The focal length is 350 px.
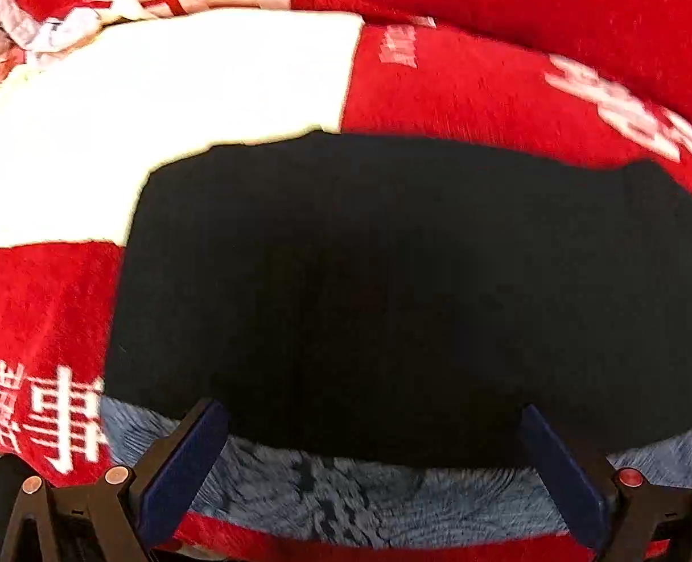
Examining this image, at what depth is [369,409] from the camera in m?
0.119

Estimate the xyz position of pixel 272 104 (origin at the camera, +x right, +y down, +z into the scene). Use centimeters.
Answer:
(-5.5, -12.8, 23.0)

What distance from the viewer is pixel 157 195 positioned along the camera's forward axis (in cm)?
17.1

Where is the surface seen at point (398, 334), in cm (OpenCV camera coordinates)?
(2.0, 2.0, 13.1)

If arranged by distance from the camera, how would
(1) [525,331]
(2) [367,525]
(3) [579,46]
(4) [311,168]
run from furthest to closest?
(3) [579,46] → (4) [311,168] → (1) [525,331] → (2) [367,525]

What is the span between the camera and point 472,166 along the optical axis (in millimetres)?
166

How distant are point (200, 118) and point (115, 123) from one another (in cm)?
8.5

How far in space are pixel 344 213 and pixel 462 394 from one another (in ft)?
0.301

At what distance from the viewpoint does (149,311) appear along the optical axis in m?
0.142

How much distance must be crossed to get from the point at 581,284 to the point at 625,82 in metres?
0.426

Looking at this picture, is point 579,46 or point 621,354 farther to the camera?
point 579,46

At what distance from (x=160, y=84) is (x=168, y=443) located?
0.302m

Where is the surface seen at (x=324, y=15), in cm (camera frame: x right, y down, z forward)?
(-3.2, -31.6, 33.0)

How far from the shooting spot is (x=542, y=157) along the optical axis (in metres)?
0.170

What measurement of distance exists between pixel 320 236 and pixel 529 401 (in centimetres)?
11.0

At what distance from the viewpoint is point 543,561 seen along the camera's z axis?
0.367ft

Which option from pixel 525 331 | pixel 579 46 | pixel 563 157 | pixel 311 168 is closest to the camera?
pixel 525 331

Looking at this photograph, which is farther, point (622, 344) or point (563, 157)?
point (563, 157)

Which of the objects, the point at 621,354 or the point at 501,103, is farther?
the point at 501,103

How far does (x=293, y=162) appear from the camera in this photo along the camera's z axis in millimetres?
171

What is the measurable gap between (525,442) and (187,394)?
12.7 centimetres

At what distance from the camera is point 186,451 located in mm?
81

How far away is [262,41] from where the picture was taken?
11.40 inches
